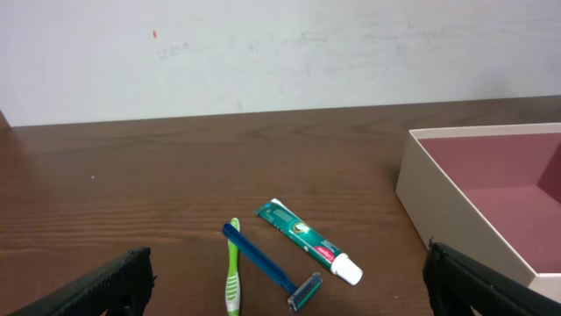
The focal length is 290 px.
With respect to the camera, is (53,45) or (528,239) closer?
(528,239)

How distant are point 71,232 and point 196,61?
1.177 feet

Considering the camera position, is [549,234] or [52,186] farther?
[52,186]

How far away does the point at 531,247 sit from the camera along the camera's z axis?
11.43 inches

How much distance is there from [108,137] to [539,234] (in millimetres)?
671

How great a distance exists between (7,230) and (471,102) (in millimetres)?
823

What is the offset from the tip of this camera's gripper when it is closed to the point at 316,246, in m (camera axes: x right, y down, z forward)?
(0.035, 0.053, 0.188)

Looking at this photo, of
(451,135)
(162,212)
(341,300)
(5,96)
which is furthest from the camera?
(5,96)

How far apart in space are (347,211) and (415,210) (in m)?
0.076

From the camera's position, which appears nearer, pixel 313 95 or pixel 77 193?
pixel 77 193

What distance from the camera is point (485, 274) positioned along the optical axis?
7.3cm

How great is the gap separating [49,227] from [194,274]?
0.210m

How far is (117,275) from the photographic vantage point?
76 millimetres

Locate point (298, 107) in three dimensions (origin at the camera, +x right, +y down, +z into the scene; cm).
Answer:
(3.4, -11.0, 61.3)

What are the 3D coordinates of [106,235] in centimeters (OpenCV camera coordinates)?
(-20.7, 9.0, 33.0)

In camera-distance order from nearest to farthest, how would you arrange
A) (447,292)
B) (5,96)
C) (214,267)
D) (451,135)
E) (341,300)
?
(447,292) < (341,300) < (214,267) < (451,135) < (5,96)

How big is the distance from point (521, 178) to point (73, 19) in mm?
749

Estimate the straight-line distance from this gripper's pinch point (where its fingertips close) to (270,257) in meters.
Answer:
0.212

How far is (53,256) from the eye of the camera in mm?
308

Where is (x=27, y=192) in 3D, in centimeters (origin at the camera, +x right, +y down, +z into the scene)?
(-37.0, 4.9, 40.8)

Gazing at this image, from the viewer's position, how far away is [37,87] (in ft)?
1.844

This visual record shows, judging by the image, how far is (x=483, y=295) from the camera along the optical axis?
6.8 cm

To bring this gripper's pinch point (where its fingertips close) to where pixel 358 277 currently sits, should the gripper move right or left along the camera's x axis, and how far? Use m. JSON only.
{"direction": "right", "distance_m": 0.070}

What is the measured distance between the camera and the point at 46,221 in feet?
1.162

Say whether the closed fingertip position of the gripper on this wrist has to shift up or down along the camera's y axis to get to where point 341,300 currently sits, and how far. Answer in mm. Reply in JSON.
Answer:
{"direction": "down", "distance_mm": 93}

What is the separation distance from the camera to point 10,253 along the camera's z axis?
315mm

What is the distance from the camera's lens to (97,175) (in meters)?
0.437
